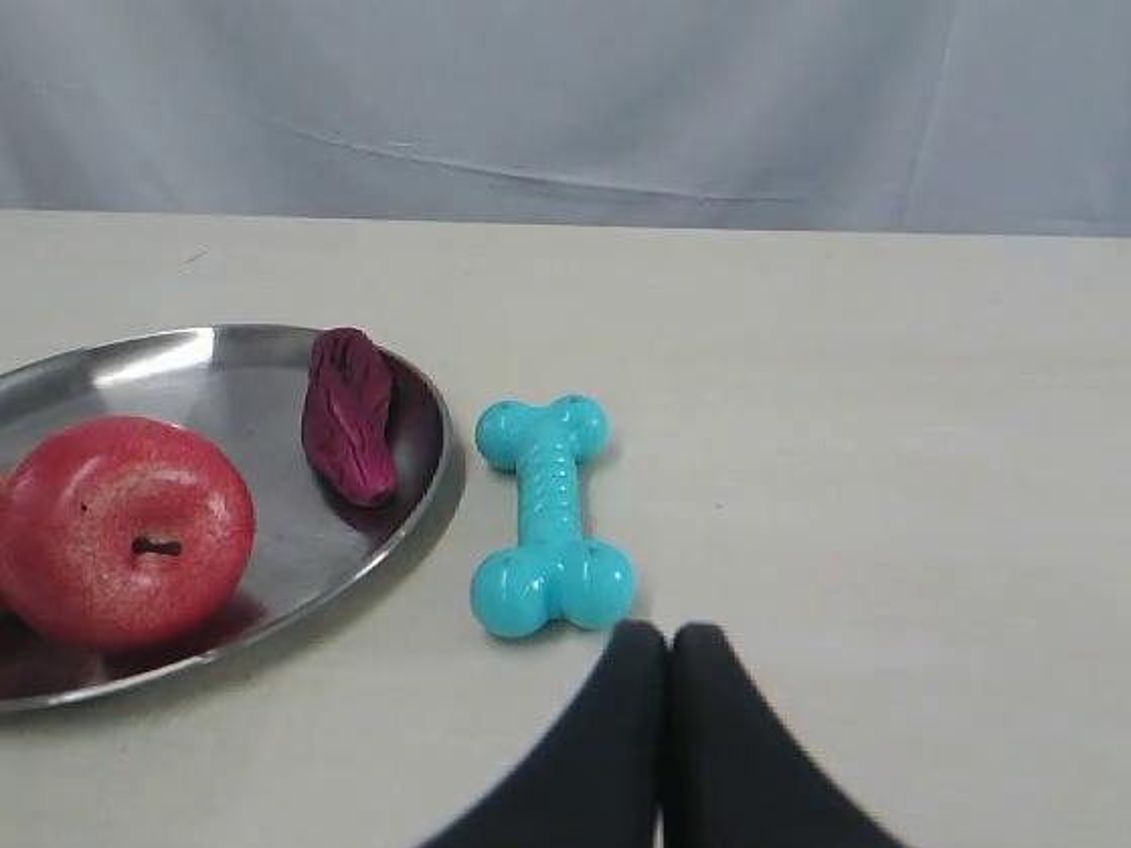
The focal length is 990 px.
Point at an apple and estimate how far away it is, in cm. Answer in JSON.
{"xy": [128, 515], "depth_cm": 33.4}
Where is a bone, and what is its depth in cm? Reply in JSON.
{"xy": [559, 575], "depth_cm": 35.3}
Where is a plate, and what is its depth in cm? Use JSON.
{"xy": [231, 383], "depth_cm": 50.6}
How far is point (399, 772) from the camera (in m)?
0.319
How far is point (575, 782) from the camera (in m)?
0.079
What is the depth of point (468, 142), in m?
0.956
